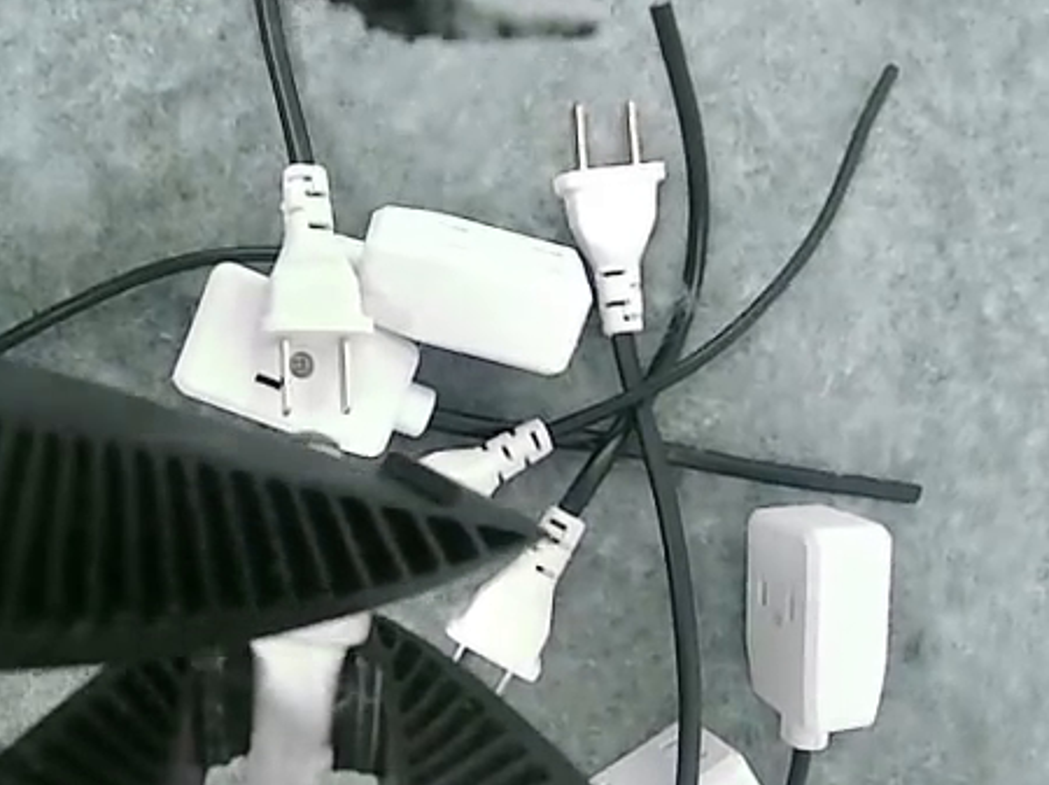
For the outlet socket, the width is 32 millimeters.
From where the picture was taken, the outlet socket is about 235 millimeters away.
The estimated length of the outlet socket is 58 millimeters.
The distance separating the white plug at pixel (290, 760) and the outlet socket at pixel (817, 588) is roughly 153 millimeters.
